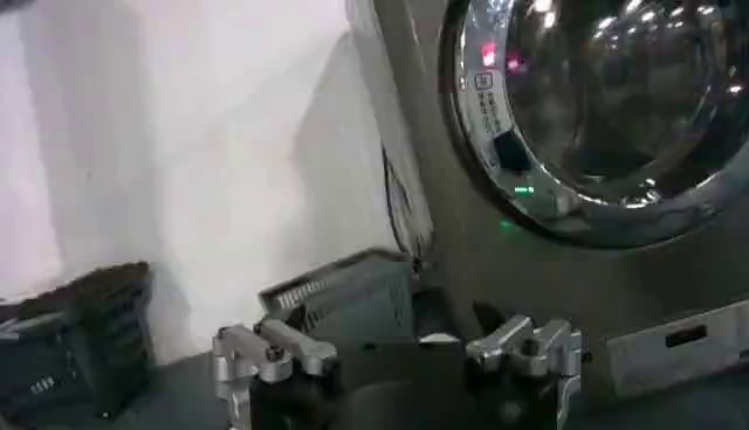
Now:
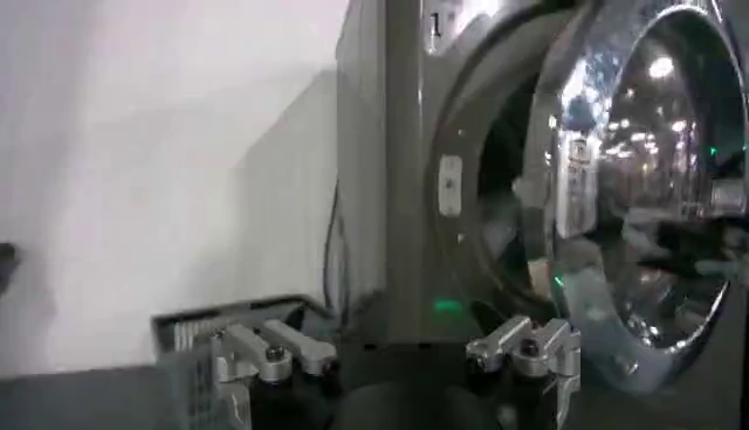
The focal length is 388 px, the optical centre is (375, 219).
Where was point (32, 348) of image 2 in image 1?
[184, 335]
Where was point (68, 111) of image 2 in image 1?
[145, 143]
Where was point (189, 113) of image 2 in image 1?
[236, 114]
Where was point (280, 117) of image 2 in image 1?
[312, 91]
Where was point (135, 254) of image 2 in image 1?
[231, 245]
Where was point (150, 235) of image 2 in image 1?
[238, 227]
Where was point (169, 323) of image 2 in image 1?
[273, 294]
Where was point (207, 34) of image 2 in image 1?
[228, 37]
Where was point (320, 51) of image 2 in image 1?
[333, 18]
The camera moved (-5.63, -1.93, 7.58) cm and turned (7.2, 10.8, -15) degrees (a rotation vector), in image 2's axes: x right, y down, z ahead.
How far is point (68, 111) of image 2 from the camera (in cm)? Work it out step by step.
Match in image 1: (145, 143)
Lens distortion: small
Without the rotation = (145, 143) rotated by (-7.2, -10.8, 15) degrees = (68, 113)
Shift in y = 113 − 111 = 2 px, too small to triangulate
Estimated depth ≈ 109.9 cm
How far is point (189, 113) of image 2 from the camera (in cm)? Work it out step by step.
Match in image 1: (236, 114)
Lens distortion: small
Without the rotation = (236, 114) rotated by (-7.2, -10.8, 15) degrees = (182, 115)
Shift in x = 182 − 189 = -7 px, too small to triangulate
Estimated depth ≈ 118.4 cm
